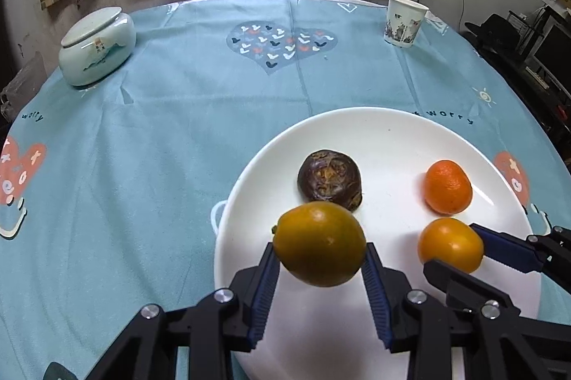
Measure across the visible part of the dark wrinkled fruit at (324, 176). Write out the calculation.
Real size: about 4.3 cm
Edges: (299, 170), (361, 185)
Size in pixels = sqrt((361 - 299)^2 + (185 - 170)^2) = 64 px
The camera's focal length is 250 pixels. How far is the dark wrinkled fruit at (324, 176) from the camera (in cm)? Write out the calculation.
Depth = focal length * real size / size in pixels = 250 * 4.3 / 64 = 16.8 cm
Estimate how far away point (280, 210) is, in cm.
17.0
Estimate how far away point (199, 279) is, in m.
0.144
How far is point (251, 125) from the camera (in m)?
0.224
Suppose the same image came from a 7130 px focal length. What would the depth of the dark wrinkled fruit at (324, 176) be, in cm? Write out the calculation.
Depth = focal length * real size / size in pixels = 7130 * 4.3 / 64 = 479.0 cm
